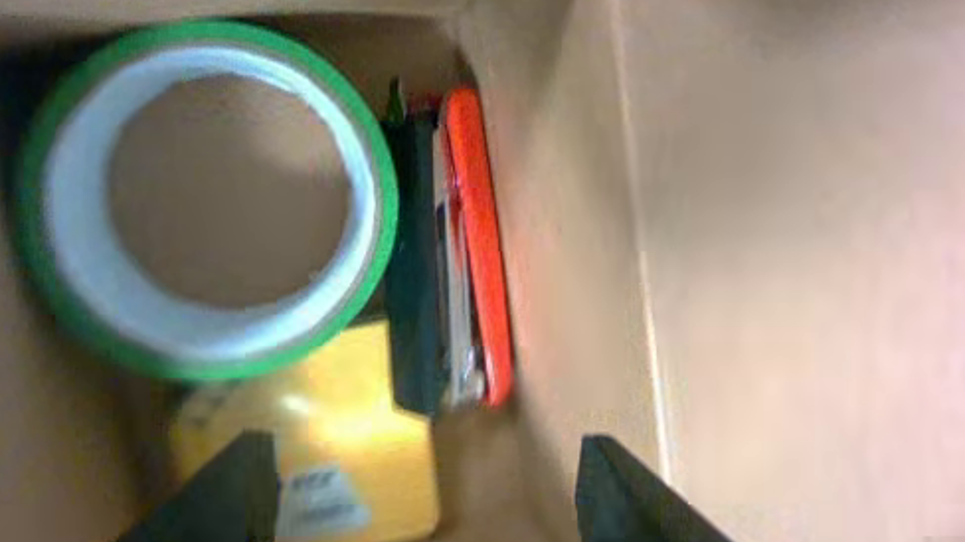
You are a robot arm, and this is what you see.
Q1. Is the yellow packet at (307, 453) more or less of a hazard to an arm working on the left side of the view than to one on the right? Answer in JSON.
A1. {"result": "more"}

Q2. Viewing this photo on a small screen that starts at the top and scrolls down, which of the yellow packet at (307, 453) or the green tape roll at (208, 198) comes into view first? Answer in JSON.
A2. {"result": "the green tape roll"}

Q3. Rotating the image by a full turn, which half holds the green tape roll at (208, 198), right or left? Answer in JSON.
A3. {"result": "left"}

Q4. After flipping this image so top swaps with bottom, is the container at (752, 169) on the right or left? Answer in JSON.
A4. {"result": "right"}

